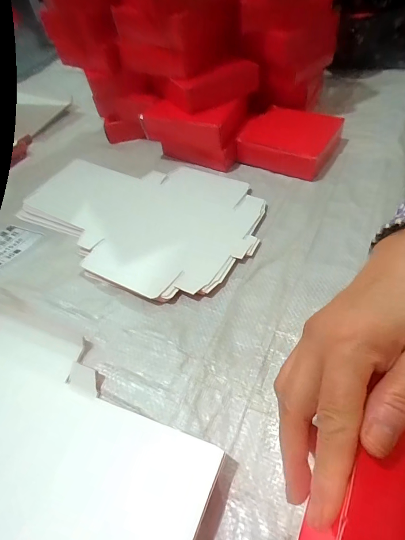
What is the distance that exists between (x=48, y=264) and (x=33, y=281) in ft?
0.103

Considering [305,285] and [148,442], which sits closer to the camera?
[148,442]

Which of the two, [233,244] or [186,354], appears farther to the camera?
[233,244]

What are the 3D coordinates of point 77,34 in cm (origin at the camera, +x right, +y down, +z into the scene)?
(-18.2, -34.4, 50.2)

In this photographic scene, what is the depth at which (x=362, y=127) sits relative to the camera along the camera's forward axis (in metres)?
0.586

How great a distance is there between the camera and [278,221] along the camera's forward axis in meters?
0.470

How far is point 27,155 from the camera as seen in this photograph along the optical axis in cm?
63.1

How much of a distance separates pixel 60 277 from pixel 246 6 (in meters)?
0.427

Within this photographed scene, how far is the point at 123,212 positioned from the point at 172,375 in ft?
0.823

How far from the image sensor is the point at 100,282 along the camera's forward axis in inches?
16.68

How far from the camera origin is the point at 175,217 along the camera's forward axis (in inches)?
18.74

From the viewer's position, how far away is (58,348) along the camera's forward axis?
0.365m

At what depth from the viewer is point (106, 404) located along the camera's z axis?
329 millimetres

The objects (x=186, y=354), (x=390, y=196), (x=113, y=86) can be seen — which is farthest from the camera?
(x=113, y=86)

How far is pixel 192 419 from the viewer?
312 mm

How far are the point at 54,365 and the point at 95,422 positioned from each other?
0.255ft

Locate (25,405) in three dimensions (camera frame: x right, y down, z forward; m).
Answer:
(-0.174, 0.133, 0.336)

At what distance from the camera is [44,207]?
51.9 cm

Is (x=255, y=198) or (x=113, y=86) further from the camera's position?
(x=113, y=86)

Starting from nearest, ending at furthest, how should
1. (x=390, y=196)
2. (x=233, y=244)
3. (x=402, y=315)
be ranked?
(x=402, y=315) → (x=233, y=244) → (x=390, y=196)

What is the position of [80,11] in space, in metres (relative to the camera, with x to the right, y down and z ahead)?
(-0.171, -0.362, 0.481)

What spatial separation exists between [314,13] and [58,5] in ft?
1.154

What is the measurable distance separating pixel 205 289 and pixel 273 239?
12.4 centimetres
